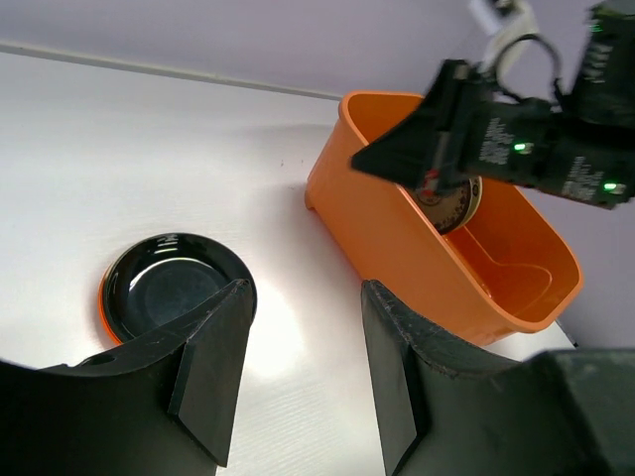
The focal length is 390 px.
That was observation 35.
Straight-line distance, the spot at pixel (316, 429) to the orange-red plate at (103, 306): 24.2 cm.
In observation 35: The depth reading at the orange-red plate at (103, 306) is 35.5 cm.
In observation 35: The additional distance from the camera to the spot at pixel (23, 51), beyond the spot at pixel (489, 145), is 24.9 cm.
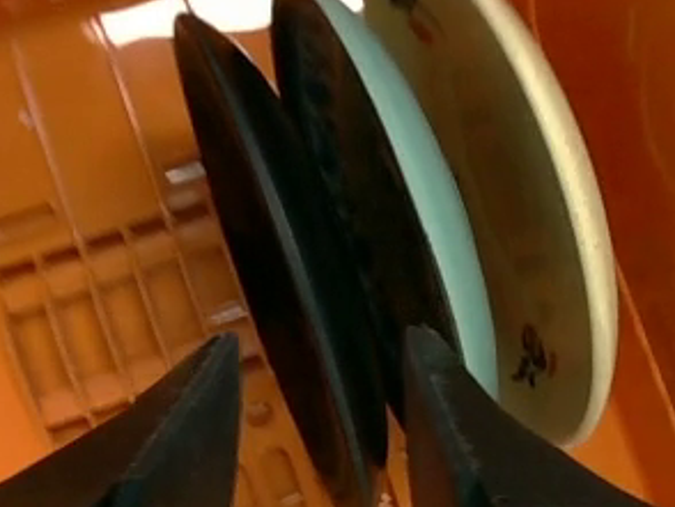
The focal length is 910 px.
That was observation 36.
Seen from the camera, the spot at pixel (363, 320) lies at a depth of 19.3 cm.
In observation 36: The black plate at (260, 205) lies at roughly 19.1 cm from the camera.
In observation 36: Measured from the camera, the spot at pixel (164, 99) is 32.3 cm away.
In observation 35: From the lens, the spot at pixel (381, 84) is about 91.0 cm away.
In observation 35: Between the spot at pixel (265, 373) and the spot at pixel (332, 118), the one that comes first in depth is the spot at pixel (265, 373).
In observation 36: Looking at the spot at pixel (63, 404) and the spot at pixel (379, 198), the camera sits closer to the spot at pixel (379, 198).
